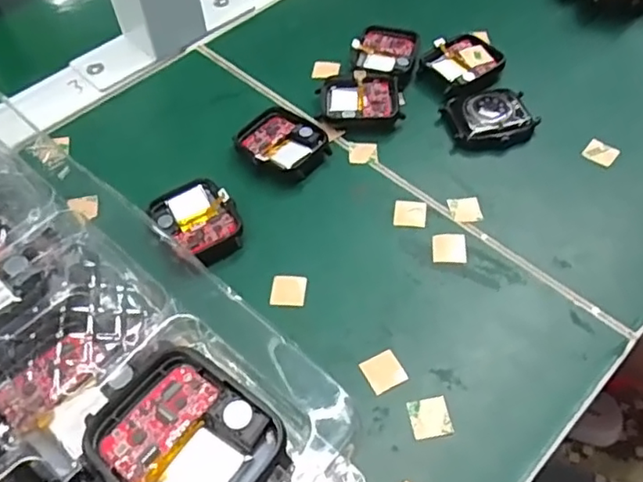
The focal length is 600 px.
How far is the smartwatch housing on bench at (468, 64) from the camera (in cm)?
35.6
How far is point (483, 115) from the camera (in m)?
0.323
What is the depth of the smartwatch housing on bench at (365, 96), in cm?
33.9
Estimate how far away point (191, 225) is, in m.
0.287
